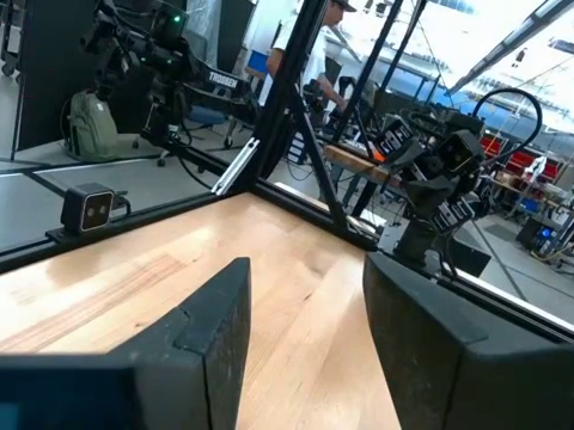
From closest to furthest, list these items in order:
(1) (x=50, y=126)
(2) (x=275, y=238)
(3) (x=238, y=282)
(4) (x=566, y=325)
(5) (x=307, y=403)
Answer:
(3) (x=238, y=282) < (5) (x=307, y=403) < (2) (x=275, y=238) < (4) (x=566, y=325) < (1) (x=50, y=126)

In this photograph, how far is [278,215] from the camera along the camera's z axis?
770 mm

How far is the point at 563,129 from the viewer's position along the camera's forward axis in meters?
4.73

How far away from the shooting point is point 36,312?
11.76 inches

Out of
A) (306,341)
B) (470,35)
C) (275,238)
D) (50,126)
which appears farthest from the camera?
(470,35)

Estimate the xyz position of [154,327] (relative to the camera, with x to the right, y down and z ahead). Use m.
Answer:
(-0.023, 0.019, 0.065)

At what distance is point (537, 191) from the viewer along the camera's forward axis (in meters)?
5.07

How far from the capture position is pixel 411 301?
0.256ft

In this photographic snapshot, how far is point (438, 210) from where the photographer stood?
0.61m

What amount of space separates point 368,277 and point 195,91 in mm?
911

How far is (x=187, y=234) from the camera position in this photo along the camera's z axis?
53.3 centimetres

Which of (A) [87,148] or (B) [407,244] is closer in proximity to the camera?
(B) [407,244]

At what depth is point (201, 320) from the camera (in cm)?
6.8

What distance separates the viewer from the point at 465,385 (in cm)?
6.2

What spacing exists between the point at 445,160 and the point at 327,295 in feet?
0.91

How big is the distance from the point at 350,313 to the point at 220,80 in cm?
70.7

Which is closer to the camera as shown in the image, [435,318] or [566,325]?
[435,318]

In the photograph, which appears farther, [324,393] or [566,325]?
[566,325]

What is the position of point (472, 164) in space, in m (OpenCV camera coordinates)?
(0.273, -0.075, 0.582)

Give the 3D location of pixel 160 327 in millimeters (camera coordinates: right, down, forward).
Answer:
(-22, 19, 65)

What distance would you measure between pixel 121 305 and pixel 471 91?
5.38 metres

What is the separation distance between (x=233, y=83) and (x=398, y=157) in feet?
1.75

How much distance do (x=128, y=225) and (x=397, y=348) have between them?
45.5cm
